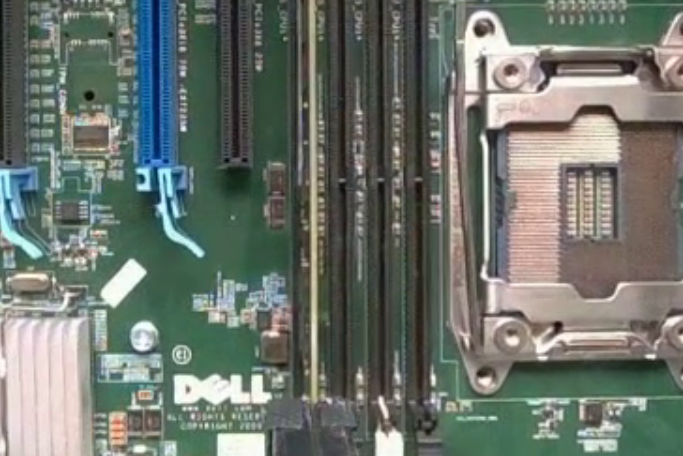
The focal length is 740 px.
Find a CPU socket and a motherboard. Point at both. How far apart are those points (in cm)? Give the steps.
CPU socket: pixel (590, 152), depth ≈ 19.7 cm
Motherboard: pixel (321, 166), depth ≈ 19.8 cm
Gap in the image plane ≈ 7.2 cm
Depth gap = 19.8 − 19.7 = 0.1 cm
Distance = √(gap in the image plane² + depth gap²) = √(7.2² + 0.1²) = 7.2 cm
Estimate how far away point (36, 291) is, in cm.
20.1
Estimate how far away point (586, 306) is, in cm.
19.6
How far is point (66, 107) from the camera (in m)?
0.201
